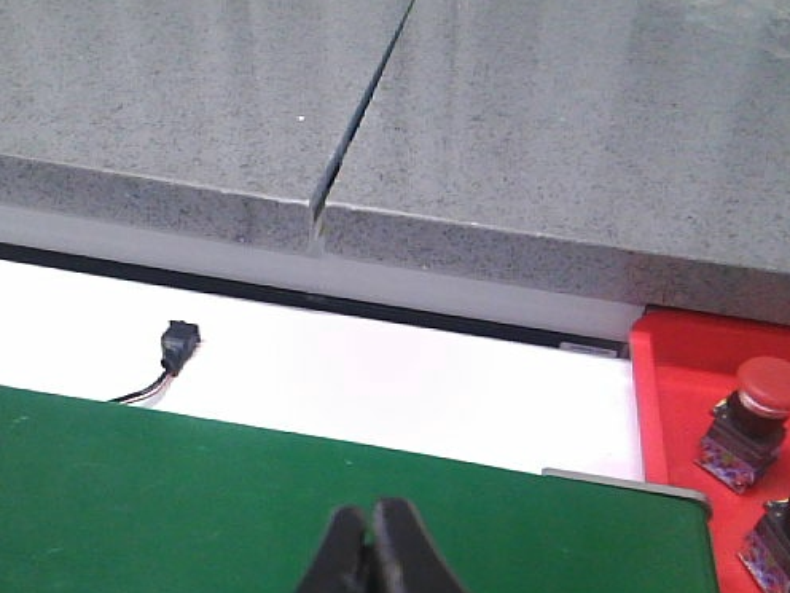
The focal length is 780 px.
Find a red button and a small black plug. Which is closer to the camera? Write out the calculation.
Red button: pixel (774, 384), depth: about 41.5 cm
Small black plug: pixel (180, 338), depth: about 51.5 cm
Depths: 41.5 < 51.5
Answer: red button
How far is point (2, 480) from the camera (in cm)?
35.5
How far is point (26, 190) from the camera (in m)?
0.529
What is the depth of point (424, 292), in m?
0.542
